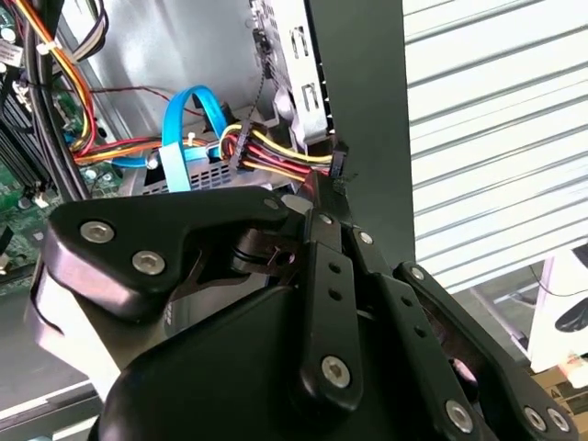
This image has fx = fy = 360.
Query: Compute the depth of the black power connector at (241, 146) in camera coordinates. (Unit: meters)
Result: ~0.172m
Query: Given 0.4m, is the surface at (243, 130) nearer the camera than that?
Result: yep
